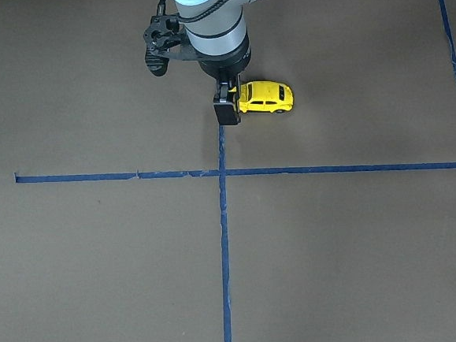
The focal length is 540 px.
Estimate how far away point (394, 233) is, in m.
0.809
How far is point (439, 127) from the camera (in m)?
0.882
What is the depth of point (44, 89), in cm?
88.0
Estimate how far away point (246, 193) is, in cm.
81.8
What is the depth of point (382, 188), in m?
0.836
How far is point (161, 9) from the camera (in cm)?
74.5
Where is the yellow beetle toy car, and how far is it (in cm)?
(256, 96), 85.2 cm
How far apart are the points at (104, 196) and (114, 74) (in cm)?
20.6
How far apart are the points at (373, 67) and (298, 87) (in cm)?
13.8
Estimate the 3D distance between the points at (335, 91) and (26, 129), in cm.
49.6
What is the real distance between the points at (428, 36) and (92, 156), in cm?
60.0
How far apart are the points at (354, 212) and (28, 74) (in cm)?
56.4
